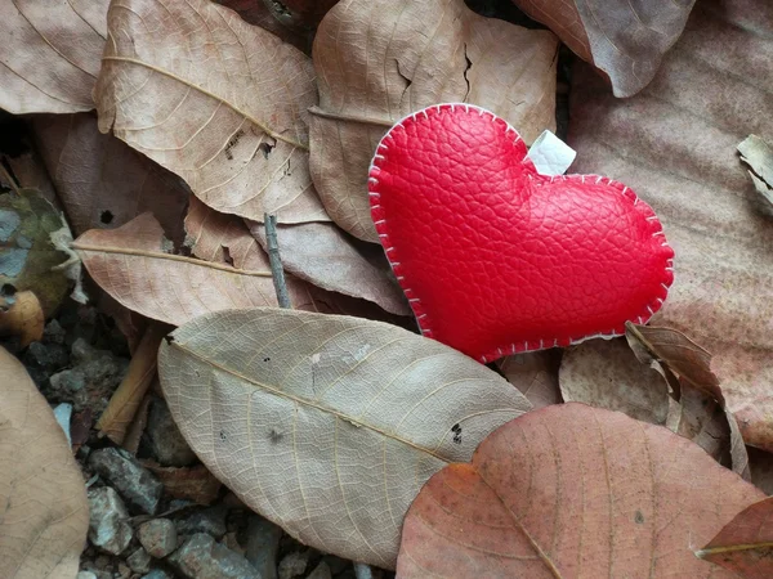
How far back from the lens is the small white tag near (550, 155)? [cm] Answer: The camera is 34.7 centimetres from the small white tag near (550, 155).
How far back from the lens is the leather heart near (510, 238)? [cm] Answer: The camera is 33.5 centimetres from the leather heart near (510, 238).
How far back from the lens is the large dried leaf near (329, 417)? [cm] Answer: The camera is 31.7 centimetres from the large dried leaf near (329, 417).
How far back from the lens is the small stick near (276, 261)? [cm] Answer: The camera is 32.9 centimetres from the small stick near (276, 261).
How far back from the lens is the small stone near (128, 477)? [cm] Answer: The camera is 33.1 centimetres from the small stone near (128, 477).
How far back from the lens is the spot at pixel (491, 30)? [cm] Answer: The camera is 35.0 centimetres from the spot at pixel (491, 30).
